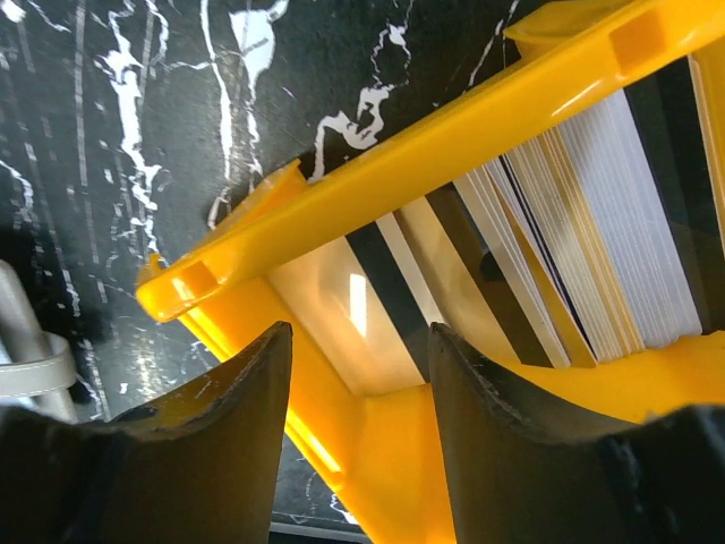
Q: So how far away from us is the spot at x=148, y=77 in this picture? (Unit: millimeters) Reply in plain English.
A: Seen from the camera, the spot at x=148, y=77 lies at a depth of 149 mm.
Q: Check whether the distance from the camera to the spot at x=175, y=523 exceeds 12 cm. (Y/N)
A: N
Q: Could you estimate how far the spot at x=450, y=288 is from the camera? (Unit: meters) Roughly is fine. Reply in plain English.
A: In this image, the depth of the spot at x=450, y=288 is roughly 0.16 m.
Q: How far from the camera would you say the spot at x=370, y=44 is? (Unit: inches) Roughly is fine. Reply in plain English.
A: From the viewpoint of this photo, the spot at x=370, y=44 is 5 in away.
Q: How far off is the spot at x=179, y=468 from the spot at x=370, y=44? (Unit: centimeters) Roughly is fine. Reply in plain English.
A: Between the spot at x=370, y=44 and the spot at x=179, y=468, the distance is 13 cm.
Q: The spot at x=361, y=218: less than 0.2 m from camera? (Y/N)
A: Y
